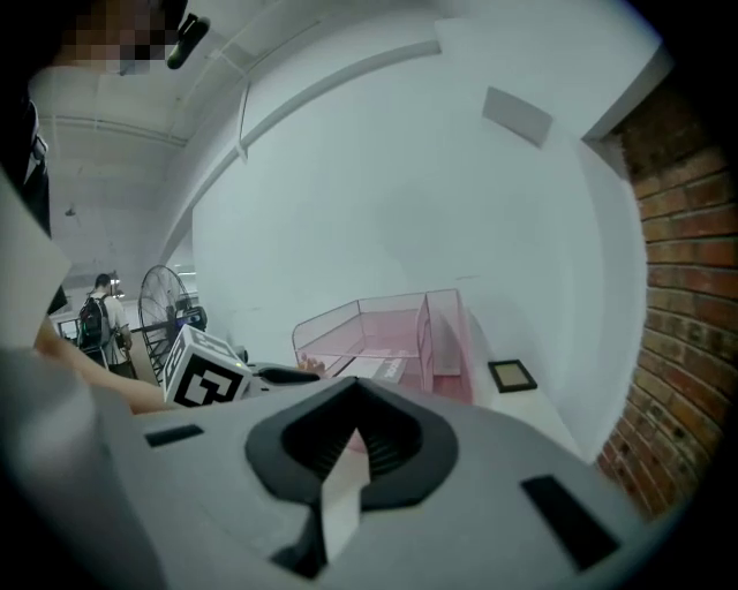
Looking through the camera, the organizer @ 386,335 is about 56.2 centimetres away.
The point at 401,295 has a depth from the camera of 53.5 centimetres.
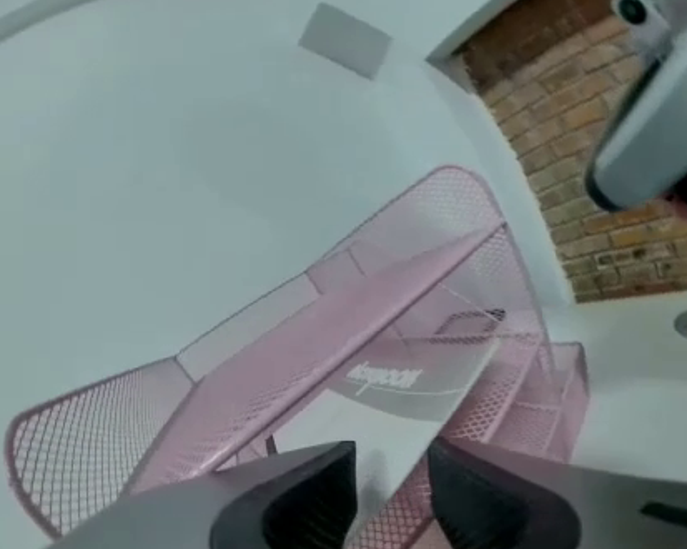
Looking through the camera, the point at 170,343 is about 32.8 centimetres away.
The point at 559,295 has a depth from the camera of 59.2 centimetres.
